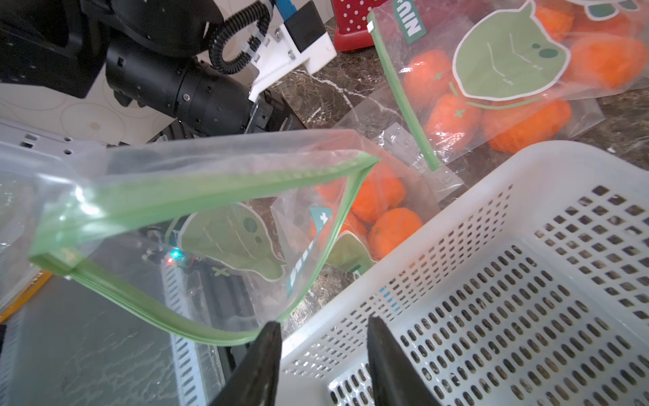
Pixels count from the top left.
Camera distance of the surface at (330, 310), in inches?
7.3
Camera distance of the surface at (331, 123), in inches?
16.3
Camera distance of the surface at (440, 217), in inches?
7.4
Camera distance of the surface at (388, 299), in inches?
8.2
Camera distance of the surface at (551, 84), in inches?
8.7
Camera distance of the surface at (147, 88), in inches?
7.2
